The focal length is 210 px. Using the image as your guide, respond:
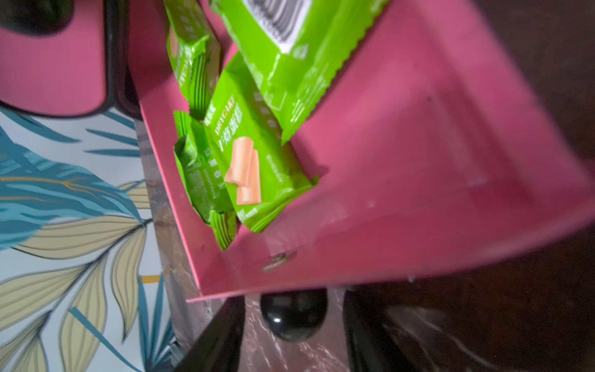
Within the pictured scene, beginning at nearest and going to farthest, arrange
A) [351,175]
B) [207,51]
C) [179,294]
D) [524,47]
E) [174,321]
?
[524,47] < [351,175] < [207,51] < [179,294] < [174,321]

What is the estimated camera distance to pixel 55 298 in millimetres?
384

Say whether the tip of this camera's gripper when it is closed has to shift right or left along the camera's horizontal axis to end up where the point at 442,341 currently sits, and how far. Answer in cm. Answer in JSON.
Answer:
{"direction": "right", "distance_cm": 5.2}

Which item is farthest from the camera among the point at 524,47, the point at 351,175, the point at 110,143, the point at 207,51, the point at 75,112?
the point at 110,143

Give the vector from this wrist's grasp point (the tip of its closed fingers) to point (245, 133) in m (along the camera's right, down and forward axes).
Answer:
(-0.022, -0.072, 0.001)

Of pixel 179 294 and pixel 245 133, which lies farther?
pixel 179 294

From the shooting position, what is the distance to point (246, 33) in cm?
7.4

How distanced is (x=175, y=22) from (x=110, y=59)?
0.049m

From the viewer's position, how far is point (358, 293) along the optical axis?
9.6 cm

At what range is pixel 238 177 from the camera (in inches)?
3.95

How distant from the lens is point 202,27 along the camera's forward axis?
0.388ft

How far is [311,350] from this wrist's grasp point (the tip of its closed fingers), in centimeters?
5.3

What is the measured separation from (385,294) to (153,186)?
0.426 meters

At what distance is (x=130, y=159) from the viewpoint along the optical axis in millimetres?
505

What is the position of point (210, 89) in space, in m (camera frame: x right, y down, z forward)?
(-0.050, -0.054, 0.129)

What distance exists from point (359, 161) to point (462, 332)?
0.204ft

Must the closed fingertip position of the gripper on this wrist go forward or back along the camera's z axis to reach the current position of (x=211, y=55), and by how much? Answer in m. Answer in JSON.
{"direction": "forward", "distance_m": 0.024}

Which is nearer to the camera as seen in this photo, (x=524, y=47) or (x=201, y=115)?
(x=524, y=47)

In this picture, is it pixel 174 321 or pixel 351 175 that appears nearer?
pixel 351 175

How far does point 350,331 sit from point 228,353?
4.9cm

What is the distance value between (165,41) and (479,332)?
0.732ft

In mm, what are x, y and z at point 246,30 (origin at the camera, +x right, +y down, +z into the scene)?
(-16, -51, 74)

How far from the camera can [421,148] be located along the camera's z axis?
0.064 metres

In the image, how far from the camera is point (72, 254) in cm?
41.0

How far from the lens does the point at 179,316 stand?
0.378 m

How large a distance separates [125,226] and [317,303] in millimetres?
549

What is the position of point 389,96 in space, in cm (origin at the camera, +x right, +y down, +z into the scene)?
(3.1, -2.6, 6.6)
